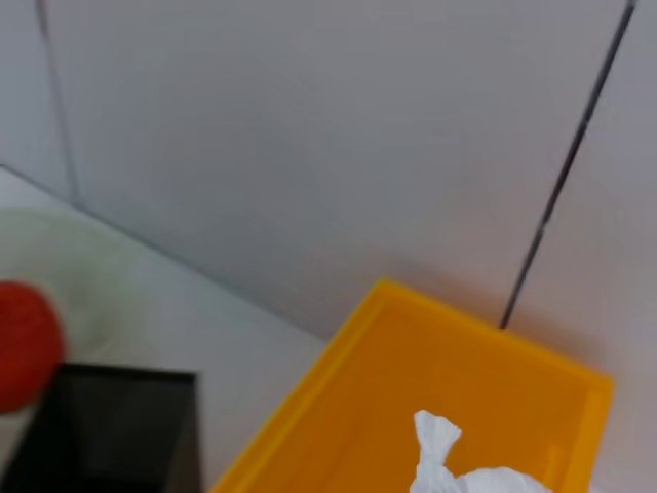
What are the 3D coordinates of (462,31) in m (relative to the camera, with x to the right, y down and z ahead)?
(0.061, -0.104, 0.301)

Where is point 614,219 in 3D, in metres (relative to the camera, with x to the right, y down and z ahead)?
(0.138, -0.014, 0.310)

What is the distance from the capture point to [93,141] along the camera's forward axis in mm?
519

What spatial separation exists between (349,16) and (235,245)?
0.696 feet

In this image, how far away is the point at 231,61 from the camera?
38.9 cm

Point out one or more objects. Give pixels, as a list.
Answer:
- paper ball (476, 481)

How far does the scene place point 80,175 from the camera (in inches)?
21.93

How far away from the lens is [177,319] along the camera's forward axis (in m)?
0.490

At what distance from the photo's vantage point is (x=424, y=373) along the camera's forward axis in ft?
1.313

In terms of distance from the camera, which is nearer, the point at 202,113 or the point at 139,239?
the point at 202,113

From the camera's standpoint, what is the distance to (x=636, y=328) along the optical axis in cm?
33.2

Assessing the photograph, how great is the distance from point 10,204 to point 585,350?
0.511 meters

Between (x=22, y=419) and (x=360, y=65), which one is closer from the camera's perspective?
(x=360, y=65)

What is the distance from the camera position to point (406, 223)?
378mm

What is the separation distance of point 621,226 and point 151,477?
28.9 cm

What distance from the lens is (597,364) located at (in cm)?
35.7

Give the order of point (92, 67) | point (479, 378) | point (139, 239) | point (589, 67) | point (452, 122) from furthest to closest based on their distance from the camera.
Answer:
point (139, 239) → point (92, 67) → point (479, 378) → point (452, 122) → point (589, 67)

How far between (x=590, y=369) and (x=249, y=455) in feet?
0.701
